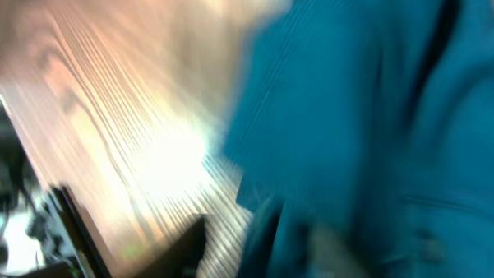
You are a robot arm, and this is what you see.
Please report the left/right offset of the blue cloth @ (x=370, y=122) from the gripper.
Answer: Right 79 millimeters.
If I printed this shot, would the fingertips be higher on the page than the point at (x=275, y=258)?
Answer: Yes.
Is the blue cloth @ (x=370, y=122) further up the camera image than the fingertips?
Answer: Yes.
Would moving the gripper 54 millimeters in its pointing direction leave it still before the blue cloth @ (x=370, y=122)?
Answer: Yes.
